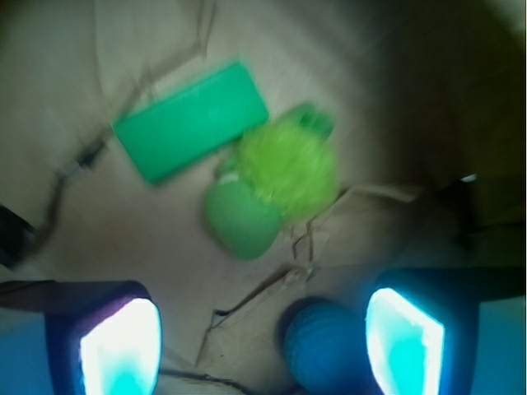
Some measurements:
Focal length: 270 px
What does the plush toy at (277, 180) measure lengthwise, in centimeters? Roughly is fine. 6
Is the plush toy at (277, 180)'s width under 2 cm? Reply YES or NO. NO.
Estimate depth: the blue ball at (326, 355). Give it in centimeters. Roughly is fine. 11
